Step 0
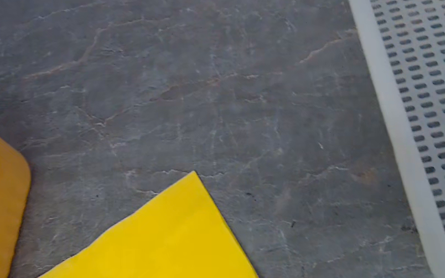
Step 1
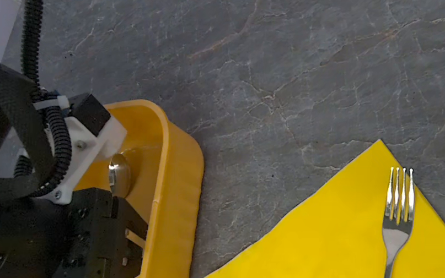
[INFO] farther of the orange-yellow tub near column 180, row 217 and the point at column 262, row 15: The point at column 262, row 15
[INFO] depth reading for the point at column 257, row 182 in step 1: 350 mm
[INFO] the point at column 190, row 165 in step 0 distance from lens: 368 mm
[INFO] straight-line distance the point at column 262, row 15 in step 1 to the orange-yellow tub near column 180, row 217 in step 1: 219 mm
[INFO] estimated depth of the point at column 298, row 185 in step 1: 323 mm
